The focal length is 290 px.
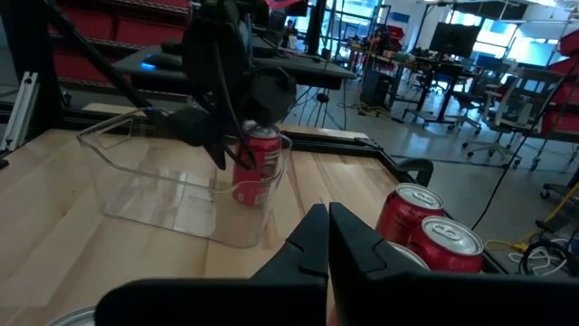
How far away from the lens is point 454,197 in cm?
258.4

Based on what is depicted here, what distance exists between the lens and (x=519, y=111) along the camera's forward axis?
10.752 ft

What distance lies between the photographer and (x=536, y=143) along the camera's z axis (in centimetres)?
381.0

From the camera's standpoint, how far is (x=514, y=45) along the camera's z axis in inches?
161.18

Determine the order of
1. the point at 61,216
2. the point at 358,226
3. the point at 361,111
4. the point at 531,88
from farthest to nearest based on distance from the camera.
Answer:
the point at 361,111 → the point at 531,88 → the point at 61,216 → the point at 358,226

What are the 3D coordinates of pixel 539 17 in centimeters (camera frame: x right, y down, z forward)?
(325.9, -193.3, 385.7)

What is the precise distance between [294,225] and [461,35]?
4.22 m

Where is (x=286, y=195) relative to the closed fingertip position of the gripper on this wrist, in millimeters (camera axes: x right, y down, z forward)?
(-22, 35, 407)

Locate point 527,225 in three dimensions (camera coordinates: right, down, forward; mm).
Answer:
(1910, 501, 2369)

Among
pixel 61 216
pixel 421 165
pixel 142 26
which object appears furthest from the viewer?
pixel 142 26

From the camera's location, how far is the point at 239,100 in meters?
0.35

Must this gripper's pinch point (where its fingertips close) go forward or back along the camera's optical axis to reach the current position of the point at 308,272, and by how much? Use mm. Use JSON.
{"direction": "back", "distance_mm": 50}

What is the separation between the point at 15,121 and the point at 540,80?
4264mm

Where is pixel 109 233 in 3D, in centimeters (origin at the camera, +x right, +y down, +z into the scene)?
(-22.8, 8.6, 36.4)

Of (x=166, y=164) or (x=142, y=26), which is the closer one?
(x=166, y=164)

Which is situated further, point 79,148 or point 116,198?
point 79,148

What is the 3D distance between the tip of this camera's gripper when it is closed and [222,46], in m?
0.23

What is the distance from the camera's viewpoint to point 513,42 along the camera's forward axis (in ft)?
13.46

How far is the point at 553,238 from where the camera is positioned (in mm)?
2121

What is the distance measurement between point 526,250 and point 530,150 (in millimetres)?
2592

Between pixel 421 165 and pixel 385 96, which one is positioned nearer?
pixel 421 165

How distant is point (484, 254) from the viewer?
0.43 meters

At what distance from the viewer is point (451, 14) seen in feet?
14.43

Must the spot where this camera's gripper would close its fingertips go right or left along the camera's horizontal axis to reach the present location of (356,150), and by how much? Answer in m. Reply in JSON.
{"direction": "right", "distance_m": 0.149}

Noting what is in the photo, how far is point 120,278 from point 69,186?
211 mm

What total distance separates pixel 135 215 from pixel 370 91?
4767mm

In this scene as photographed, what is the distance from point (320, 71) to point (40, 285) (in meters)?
0.92
